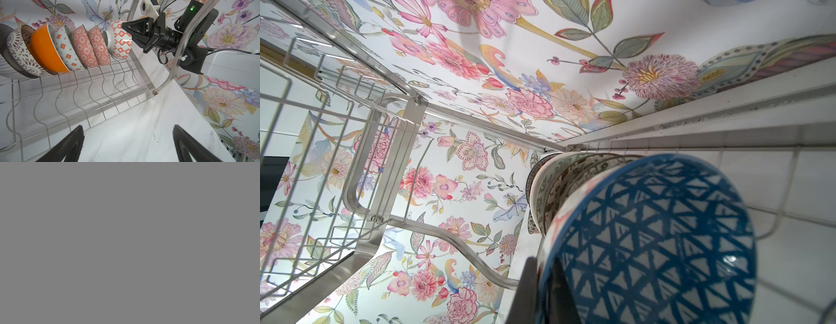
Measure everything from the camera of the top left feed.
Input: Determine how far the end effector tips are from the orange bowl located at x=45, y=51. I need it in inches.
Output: 7.7 inches.
